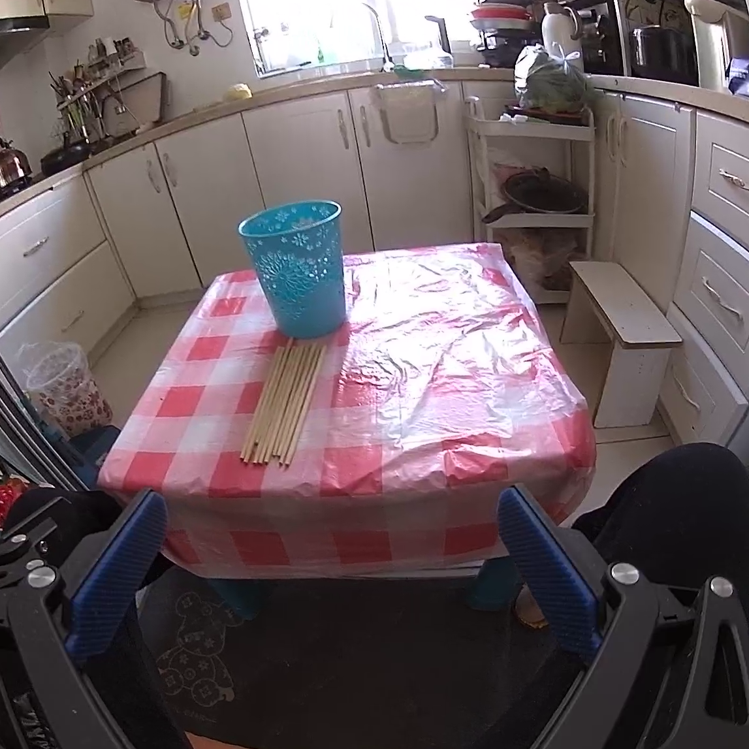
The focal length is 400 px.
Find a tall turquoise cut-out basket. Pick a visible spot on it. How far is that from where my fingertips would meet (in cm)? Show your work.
Where the fingertips would meet: at (334, 490), depth ≈ 12.9 cm
Tall turquoise cut-out basket: at (292, 243), depth ≈ 44.5 cm
Forward = object depth - fingertip depth = 44.5 - 12.9 = 31.6 cm
Right of the fingertips ≈ -4.5 cm
Down from the fingertips ≈ -19.3 cm
Distance = sqrt(forward^2 + right^2 + down^2) = sqrt(31.6^2 + (-4.5)^2 + (-19.3)^2) = 37.3 cm
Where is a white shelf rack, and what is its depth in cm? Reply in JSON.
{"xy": [485, 128], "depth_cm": 85.5}
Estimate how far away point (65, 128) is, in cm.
144.4
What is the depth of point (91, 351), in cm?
142.4
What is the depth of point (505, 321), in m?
0.481
